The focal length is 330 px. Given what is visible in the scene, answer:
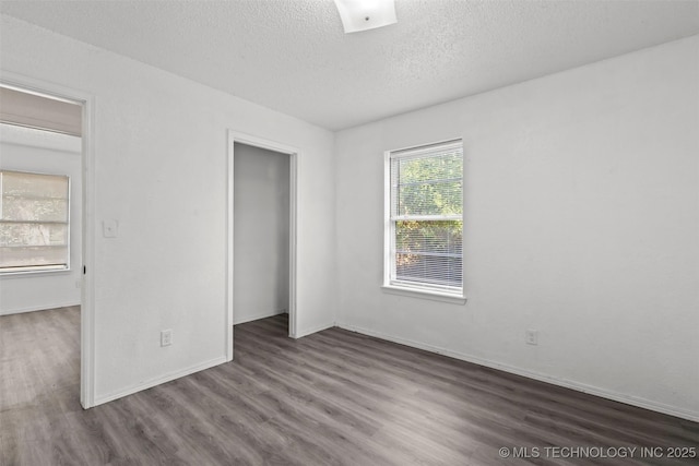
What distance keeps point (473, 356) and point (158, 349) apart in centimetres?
284

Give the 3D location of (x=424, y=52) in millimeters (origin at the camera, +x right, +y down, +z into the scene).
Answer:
(553, -1333, 2416)

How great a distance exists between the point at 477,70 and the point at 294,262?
271 centimetres

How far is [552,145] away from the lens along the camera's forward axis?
274cm

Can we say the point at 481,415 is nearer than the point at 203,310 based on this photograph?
Yes

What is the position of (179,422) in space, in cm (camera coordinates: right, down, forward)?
(-112, 126, 216)

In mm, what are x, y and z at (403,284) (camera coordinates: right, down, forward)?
(630, 598, 3807)

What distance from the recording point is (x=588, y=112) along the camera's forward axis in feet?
8.45

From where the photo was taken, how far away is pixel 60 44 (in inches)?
87.7

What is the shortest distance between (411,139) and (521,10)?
1727 millimetres

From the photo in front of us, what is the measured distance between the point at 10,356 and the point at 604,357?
211 inches

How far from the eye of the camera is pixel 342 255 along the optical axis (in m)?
4.30

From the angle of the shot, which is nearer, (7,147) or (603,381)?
(603,381)

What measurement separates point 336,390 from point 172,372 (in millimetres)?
1429

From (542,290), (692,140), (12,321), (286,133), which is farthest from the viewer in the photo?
(12,321)

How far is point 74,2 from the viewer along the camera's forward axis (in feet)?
6.29

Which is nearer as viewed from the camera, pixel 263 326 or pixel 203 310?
pixel 203 310

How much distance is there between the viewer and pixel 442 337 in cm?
339

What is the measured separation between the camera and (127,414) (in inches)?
88.9

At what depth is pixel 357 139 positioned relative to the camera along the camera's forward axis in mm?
4121

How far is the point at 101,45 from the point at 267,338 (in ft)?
10.2

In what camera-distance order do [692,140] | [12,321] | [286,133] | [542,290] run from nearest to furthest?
1. [692,140]
2. [542,290]
3. [286,133]
4. [12,321]

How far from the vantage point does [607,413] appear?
229 centimetres
